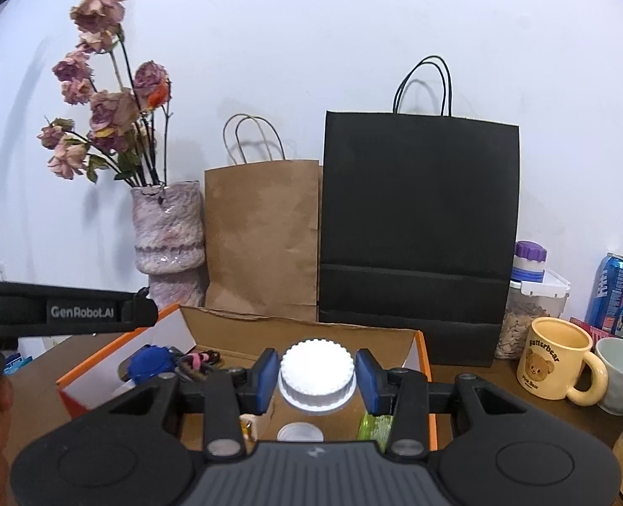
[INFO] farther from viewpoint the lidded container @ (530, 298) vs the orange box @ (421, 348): lidded container
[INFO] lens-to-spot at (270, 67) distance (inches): 18.9
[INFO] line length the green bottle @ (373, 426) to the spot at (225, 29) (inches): 26.7
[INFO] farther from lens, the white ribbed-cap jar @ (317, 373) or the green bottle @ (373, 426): green bottle
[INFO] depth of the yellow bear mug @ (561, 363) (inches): 10.4
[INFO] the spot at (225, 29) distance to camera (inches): 18.9
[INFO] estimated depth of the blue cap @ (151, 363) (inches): 10.6
